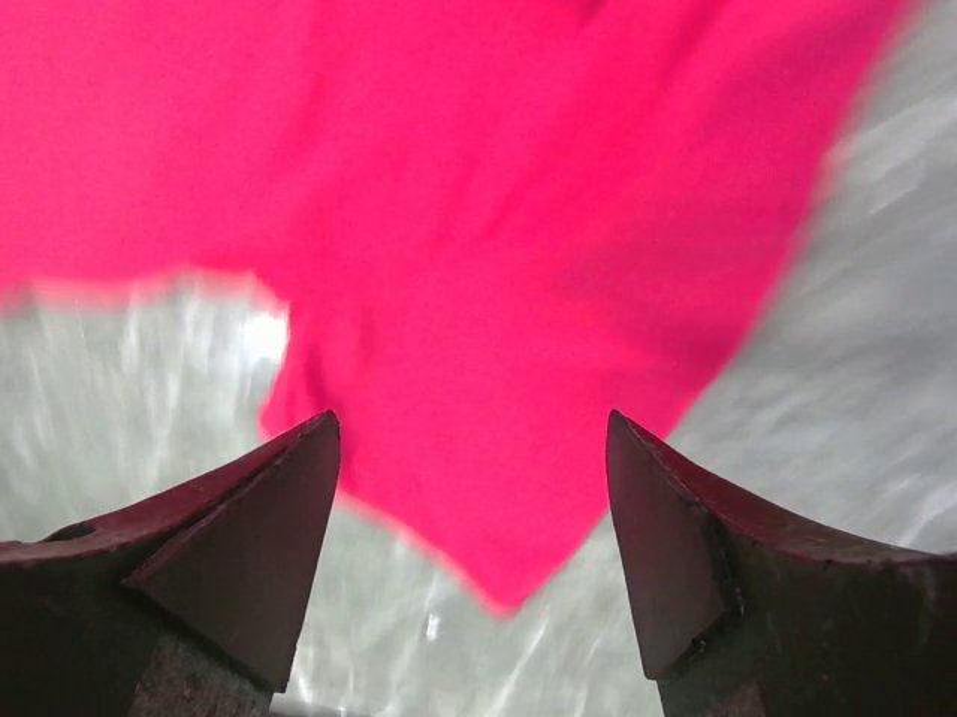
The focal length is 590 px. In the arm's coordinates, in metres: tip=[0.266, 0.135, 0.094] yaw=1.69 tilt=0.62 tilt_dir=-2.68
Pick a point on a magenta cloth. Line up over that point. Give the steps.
Magenta cloth: pixel (519, 212)
Spot straight below the gripper: (531, 339)
Offset right in the picture ≈ -0.005 m
Offset up in the picture ≈ 0.048 m
Picture right, in the arm's axes = (cos(yaw), sin(yaw)) = (cos(1.69), sin(1.69)) = (-0.119, 0.993)
Picture up, in the arm's axes = (-sin(yaw), cos(yaw)) = (-0.993, -0.119)
Move = offset right × picture right + offset up × picture up = -0.005 × (-0.119, 0.993) + 0.048 × (-0.993, -0.119) = (-0.047, -0.011) m
Goal = tip + move = (0.266, 0.135) + (-0.047, -0.011) = (0.219, 0.124) m
Length of the move = √((-0.047)² + (-0.011)²) = 0.048 m
Already lined up (within 0.02 m)? 0.048 ≥ 0.02, so no
